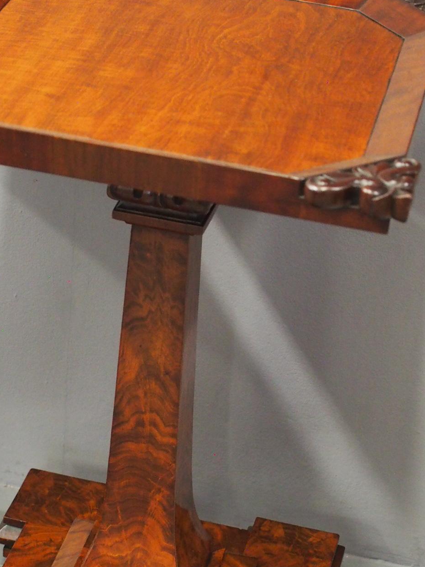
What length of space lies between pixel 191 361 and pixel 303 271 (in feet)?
1.12

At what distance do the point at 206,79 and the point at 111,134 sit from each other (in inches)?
7.8

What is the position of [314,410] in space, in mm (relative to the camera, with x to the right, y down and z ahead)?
(169, 210, 2122)

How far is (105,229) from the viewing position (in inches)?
80.1

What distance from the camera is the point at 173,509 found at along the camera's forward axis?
69.2 inches

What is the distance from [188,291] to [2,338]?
0.62 m

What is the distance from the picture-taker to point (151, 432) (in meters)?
1.73

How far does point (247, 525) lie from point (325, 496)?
6.0 inches

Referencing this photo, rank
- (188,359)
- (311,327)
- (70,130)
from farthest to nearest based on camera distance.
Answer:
(311,327) → (188,359) → (70,130)

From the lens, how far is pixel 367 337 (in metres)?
2.05

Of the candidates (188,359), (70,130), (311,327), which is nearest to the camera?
(70,130)

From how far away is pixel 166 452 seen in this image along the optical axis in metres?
1.73

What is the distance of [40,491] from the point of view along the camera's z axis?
212 centimetres

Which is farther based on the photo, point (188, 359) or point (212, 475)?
point (212, 475)

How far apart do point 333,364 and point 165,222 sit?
1.96ft

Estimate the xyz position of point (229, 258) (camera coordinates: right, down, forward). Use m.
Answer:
(0.03, -0.04, 2.02)

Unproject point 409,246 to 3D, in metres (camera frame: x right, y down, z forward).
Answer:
(0.30, -0.06, 1.97)

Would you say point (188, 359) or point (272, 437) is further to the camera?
point (272, 437)

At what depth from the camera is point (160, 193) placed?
4.51ft

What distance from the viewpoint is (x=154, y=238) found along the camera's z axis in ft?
5.31

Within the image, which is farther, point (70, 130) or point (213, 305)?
point (213, 305)

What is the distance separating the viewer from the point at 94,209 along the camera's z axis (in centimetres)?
202

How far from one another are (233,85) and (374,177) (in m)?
0.29
